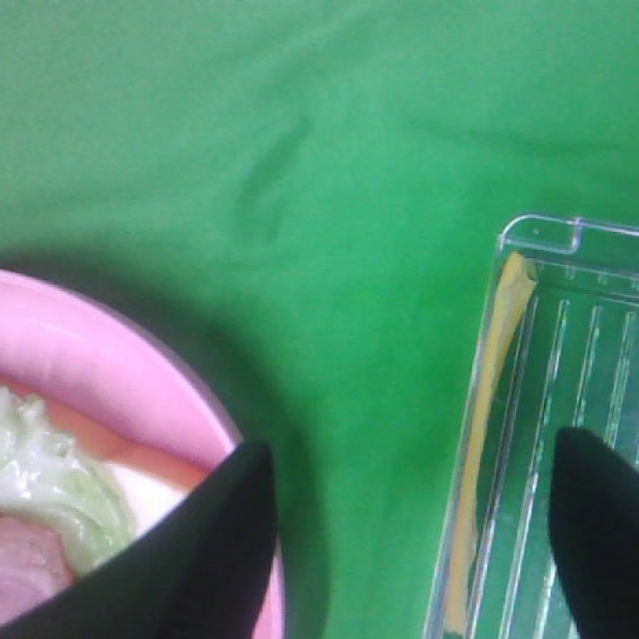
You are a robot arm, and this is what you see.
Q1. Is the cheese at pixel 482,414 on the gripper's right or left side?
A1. Confirmed: right.

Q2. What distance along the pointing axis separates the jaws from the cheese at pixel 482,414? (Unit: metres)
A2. That'd be 0.097 m.

